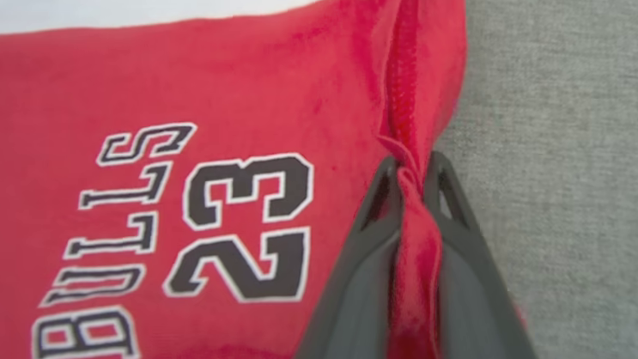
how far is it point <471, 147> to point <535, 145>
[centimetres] 1.8 cm.
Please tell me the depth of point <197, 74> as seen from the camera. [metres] 0.137 m.
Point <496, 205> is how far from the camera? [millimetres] 111 mm.
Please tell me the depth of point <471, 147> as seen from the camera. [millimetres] 117 mm.
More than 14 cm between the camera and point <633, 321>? No.
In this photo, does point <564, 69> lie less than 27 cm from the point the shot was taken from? Yes.
